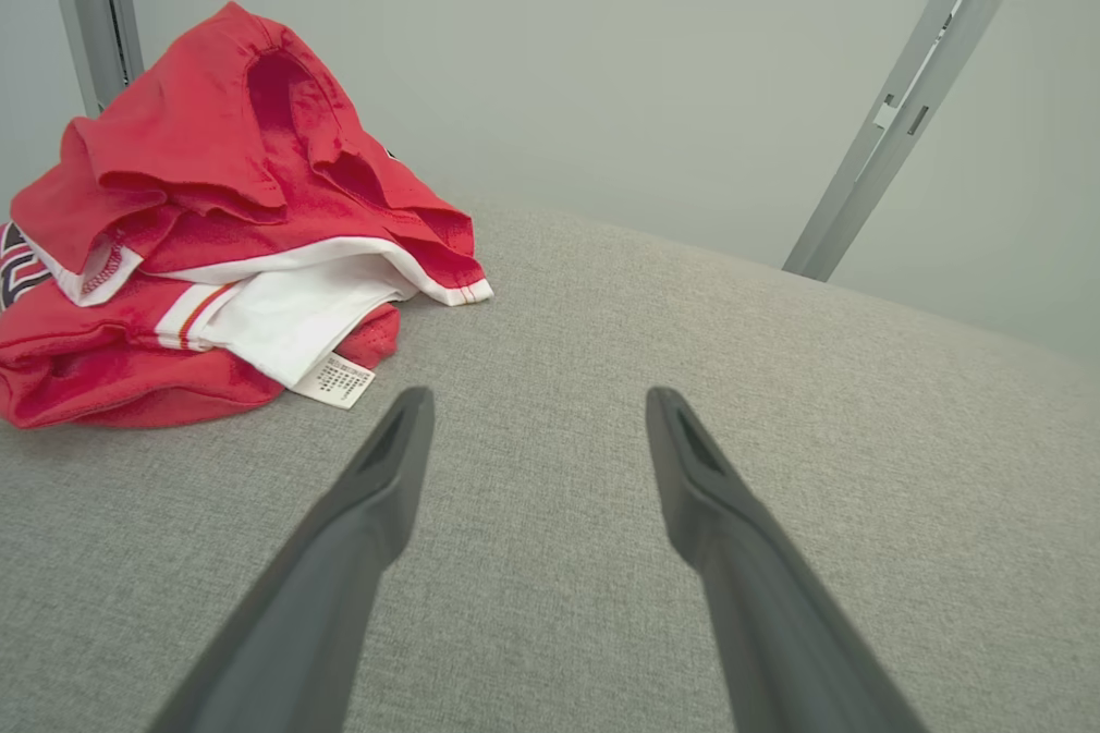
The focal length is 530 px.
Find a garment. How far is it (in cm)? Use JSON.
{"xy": [208, 239], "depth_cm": 23.5}
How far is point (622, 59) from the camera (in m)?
0.647
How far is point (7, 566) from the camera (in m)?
0.172
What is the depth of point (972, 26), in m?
0.574
